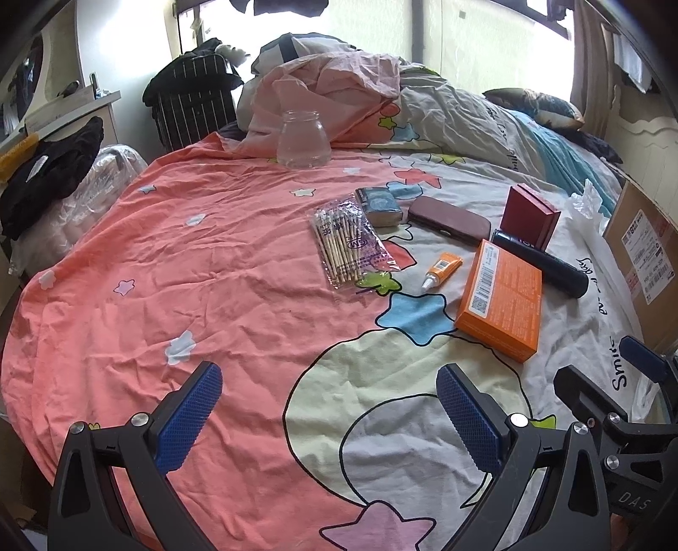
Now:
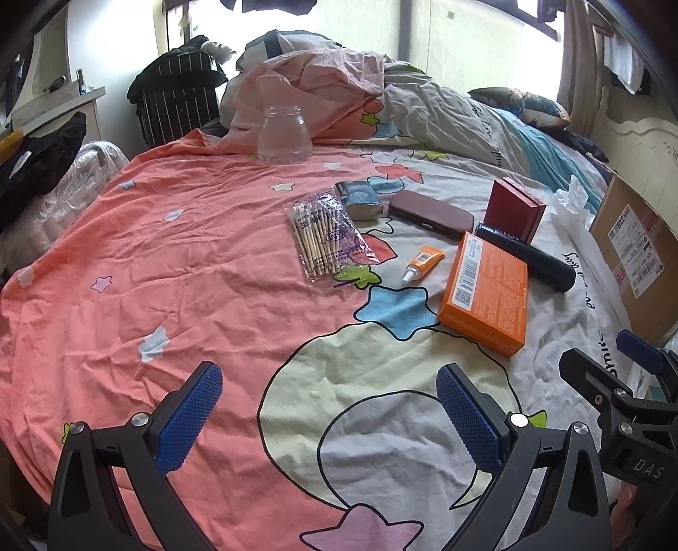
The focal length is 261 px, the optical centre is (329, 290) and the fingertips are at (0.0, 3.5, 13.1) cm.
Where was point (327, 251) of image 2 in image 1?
[349, 258]
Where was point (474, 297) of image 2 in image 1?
[490, 305]
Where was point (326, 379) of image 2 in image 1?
[349, 383]
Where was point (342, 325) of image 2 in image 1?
[364, 331]
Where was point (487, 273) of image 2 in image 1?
[503, 280]
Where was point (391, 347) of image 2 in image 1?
[410, 352]
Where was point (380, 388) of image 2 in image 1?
[399, 392]
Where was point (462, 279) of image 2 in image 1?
[479, 287]
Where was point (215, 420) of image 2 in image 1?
[242, 420]
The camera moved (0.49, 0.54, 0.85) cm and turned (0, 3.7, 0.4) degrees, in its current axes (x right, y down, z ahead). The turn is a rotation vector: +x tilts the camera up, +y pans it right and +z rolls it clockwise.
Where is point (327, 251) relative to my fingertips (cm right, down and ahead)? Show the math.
In image 1: (349, 258)
Lens distortion: small
With the camera's turn undone = (349, 258) rotated by (0, -3.7, -0.4) degrees = (332, 258)
Parallax in y = 258 - 251 = 7 px, too small to triangulate
Estimated depth ≈ 23.3 cm
Right of the camera = (x - centre x) * depth / focal length = (327 - 329) * 23.3 / 261 = -0.2 cm
Down from the camera = (y - centre y) * depth / focal length = (251 - 290) * 23.3 / 261 = -3.5 cm
From the fingertips = (right, down, depth) - fingertips = (-0.2, -3.5, 23.3) - (0.0, 3.5, 13.1) = (-0.2, -7.0, 10.2) cm
Between the fingers? no
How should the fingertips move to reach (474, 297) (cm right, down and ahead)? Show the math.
In image 1: (490, 305)
Lens distortion: too large to triangulate
Estimated depth ≈ 17.9 cm
Right of the camera ≈ 11.2 cm
Down from the camera ≈ 0.6 cm
From the fingertips = (right, down, depth) - fingertips = (11.2, 0.6, 17.9) - (0.0, 3.5, 13.1) = (11.2, -2.9, 4.8) cm
Between the fingers? no
